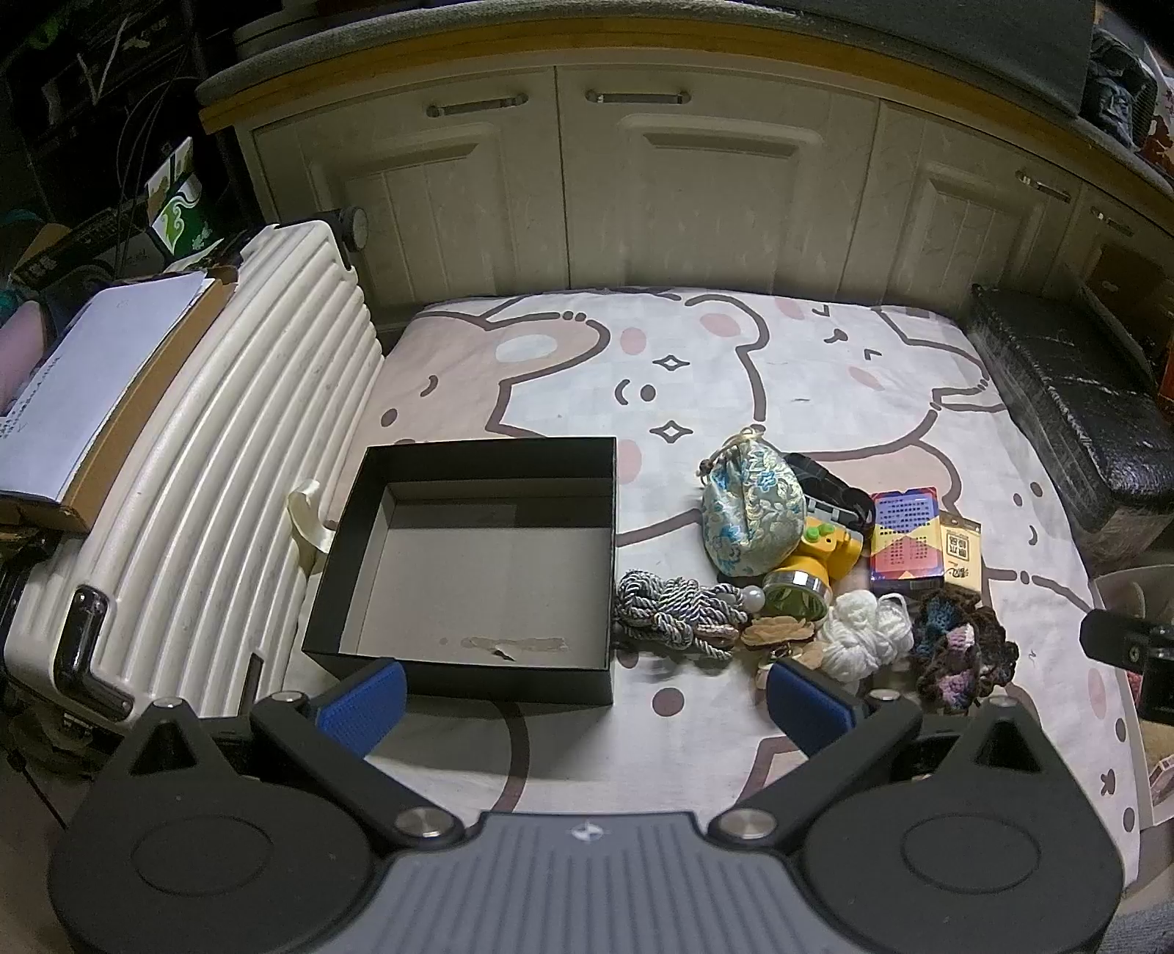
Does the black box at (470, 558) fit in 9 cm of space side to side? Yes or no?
No

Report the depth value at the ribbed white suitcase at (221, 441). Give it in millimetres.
It's roughly 348 mm from the lens.

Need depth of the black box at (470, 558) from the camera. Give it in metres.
About 0.42 m.

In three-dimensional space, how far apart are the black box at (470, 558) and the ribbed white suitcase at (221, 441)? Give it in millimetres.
Roughly 223 mm.

